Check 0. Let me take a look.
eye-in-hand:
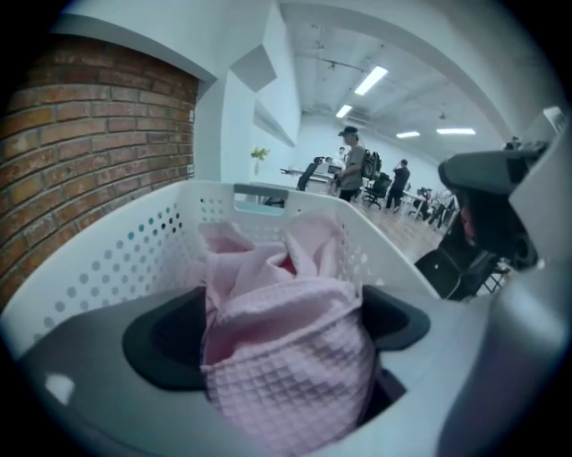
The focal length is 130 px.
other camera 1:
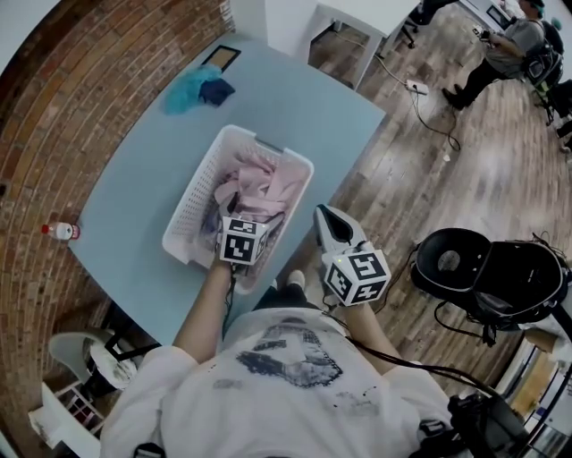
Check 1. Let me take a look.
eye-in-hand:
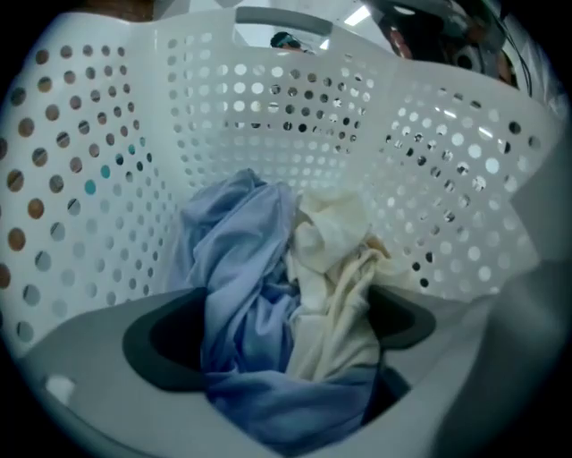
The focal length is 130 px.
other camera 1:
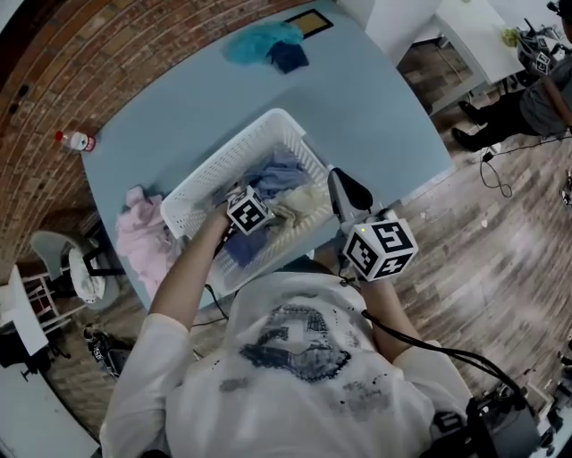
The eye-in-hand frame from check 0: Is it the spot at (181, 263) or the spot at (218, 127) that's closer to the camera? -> The spot at (181, 263)
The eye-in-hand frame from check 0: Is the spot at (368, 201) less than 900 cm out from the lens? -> Yes
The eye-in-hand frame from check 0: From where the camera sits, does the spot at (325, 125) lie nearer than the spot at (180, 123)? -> No
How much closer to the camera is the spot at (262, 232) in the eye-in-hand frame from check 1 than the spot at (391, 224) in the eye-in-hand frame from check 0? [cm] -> 271.6 cm
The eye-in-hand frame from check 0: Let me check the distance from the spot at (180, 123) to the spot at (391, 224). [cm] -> Roughly 387.4 cm
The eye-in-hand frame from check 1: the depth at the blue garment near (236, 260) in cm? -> Roughly 8.3 cm
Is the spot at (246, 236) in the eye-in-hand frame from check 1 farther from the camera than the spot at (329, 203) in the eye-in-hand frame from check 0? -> No
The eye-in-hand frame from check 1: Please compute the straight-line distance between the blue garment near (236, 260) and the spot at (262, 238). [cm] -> Roughly 2.2 cm
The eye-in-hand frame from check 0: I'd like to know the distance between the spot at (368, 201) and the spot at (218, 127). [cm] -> Roughly 457.4 cm
